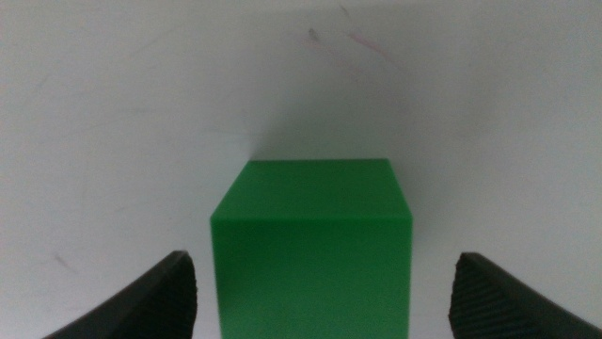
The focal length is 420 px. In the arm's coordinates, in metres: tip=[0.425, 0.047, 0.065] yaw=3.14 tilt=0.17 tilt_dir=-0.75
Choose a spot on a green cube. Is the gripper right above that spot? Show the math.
Green cube: at (311, 247)
Spot straight below the gripper: (324, 282)
Error right in the picture ~ -0.003 m
Error up in the picture ~ 0.010 m
Picture right, in the arm's axes = (cos(yaw), sin(yaw)) = (cos(3.14), sin(3.14)) = (-1.000, 0.002)
Picture up, in the arm's axes = (-sin(yaw), cos(yaw)) = (-0.002, -1.000)
Move = error right * picture right + error up * picture up = -0.003 * (-1.000, 0.002) + 0.010 * (-0.002, -1.000) = (0.003, -0.010) m
Goal = tip + move = (0.425, 0.047) + (0.003, -0.010) = (0.428, 0.037) m
Distance to move = sqrt(0.003**2 + (-0.010)**2) = 0.010 m
Lined up (within 0.02 m)? 0.010 < 0.02, so yes
